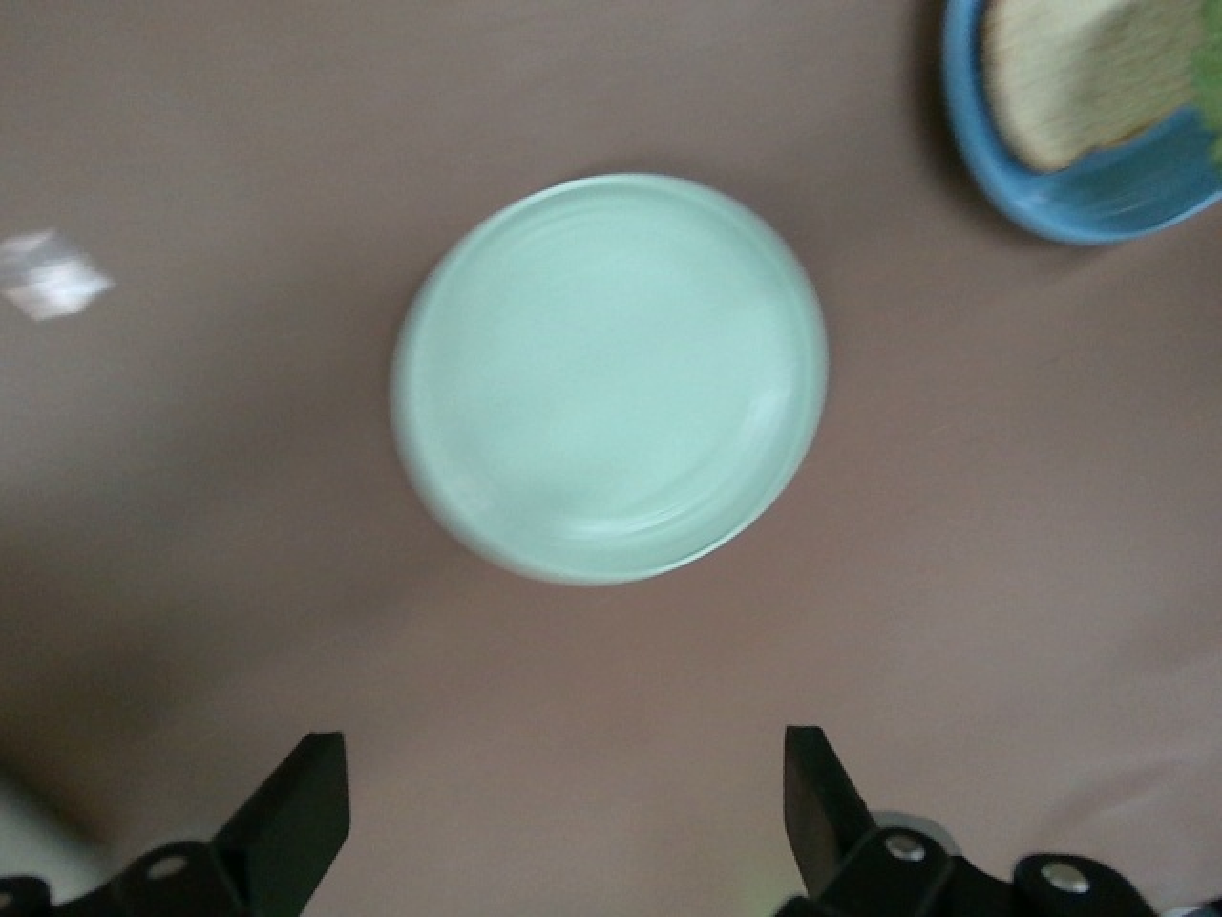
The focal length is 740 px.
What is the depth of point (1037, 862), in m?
0.100
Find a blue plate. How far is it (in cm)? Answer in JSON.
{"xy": [1142, 186], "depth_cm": 36.4}
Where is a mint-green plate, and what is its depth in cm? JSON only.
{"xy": [608, 386], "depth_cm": 36.7}
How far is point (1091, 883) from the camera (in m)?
0.093
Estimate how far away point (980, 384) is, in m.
0.412
